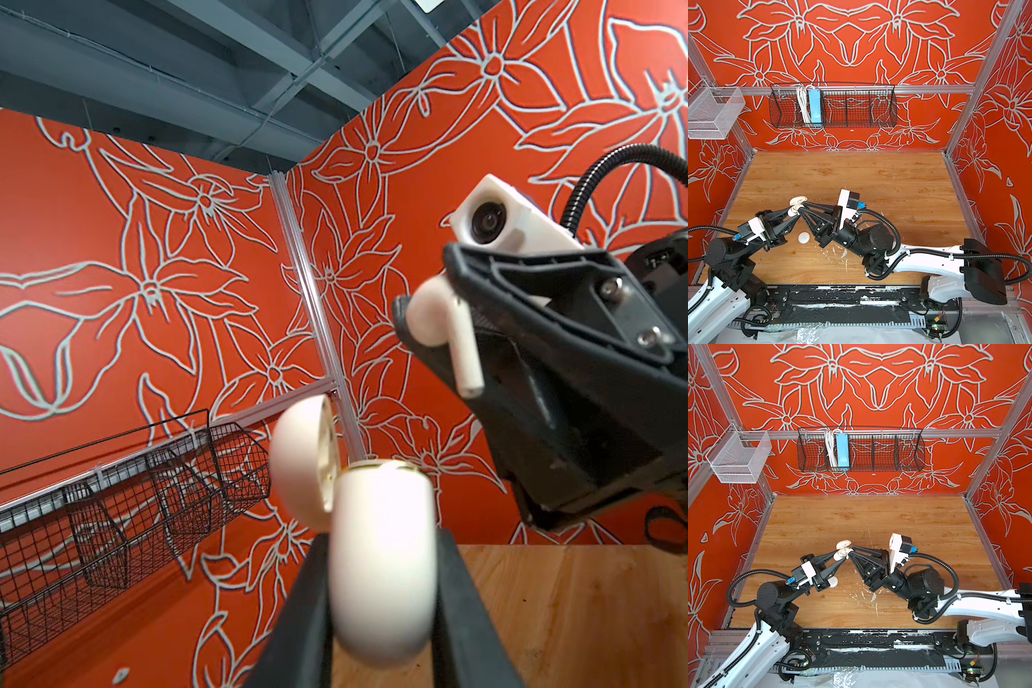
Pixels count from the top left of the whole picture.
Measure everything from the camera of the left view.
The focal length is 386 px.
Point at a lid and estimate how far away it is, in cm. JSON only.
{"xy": [304, 459], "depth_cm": 8.3}
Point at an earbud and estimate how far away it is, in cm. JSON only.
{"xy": [439, 322], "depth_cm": 9.8}
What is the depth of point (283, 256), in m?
1.006
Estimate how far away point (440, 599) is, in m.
0.075
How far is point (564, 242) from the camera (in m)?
0.180
